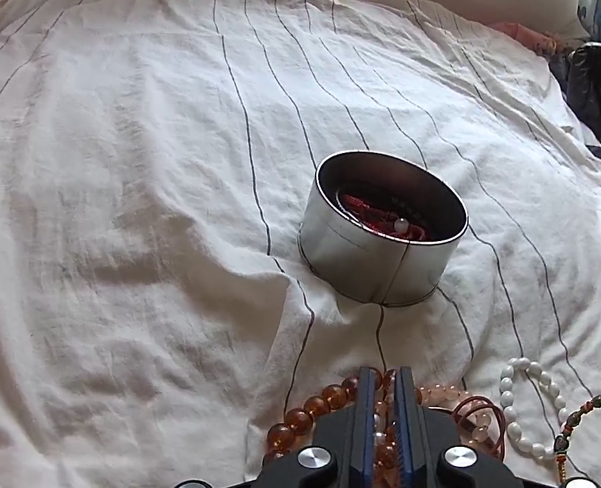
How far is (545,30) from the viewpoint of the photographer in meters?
1.05

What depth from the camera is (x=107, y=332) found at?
0.513 feet

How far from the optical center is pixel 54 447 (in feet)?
0.38

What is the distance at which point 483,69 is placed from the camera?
2.207ft

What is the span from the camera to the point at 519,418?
0.18 meters

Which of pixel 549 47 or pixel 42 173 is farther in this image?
pixel 549 47

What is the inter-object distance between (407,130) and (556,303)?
0.23m

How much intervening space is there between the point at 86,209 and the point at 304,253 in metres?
0.13

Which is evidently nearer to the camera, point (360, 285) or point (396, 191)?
point (360, 285)

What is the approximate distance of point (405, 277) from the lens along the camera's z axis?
8.35 inches

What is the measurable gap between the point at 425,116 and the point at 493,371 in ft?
1.02

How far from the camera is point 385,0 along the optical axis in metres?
0.78

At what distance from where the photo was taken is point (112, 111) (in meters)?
0.26

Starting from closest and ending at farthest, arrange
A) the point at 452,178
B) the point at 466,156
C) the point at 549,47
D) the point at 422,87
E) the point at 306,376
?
the point at 306,376, the point at 452,178, the point at 466,156, the point at 422,87, the point at 549,47

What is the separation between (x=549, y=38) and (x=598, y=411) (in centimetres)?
124.6

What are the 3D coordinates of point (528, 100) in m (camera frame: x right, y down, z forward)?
(0.433, -0.297, 0.654)

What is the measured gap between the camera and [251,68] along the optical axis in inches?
16.43

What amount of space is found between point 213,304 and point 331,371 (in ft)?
0.21

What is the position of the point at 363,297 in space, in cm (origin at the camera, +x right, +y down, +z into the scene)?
(3.5, 3.0, 22.1)

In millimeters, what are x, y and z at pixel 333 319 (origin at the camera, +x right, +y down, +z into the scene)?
(15, 35, 184)

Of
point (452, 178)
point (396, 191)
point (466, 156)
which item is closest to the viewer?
point (396, 191)

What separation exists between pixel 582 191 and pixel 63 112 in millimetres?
603

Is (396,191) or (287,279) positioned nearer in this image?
(287,279)
